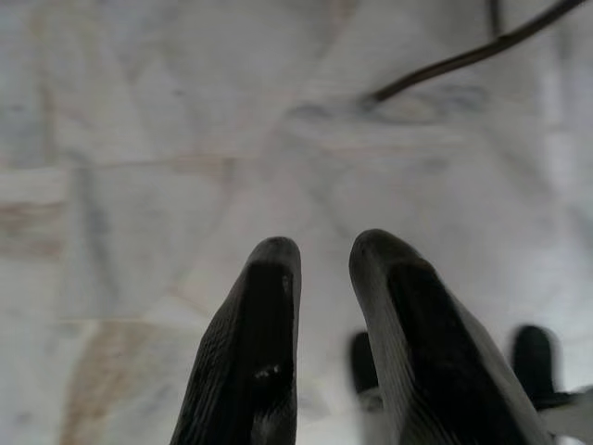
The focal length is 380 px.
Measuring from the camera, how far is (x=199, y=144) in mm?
808

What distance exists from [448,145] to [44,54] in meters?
0.949

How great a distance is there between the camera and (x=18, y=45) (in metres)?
0.888

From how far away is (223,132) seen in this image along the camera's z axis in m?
0.807

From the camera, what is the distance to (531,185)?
2.508 feet

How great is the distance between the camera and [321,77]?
81.1 centimetres

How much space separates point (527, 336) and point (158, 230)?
73.1 centimetres

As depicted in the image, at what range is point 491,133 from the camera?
78.8 centimetres

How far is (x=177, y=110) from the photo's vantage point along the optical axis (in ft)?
2.697

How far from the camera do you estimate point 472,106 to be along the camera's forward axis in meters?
0.797

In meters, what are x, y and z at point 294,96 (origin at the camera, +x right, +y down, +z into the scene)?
(-0.013, -0.272, 0.808)

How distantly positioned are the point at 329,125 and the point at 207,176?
11.10 inches

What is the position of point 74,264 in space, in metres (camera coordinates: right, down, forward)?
(-0.490, 0.091, 0.809)

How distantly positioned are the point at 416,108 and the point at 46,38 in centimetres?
87.6

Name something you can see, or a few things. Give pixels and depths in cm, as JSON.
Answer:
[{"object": "marble floor", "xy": [139, 139], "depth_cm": 82.2}]
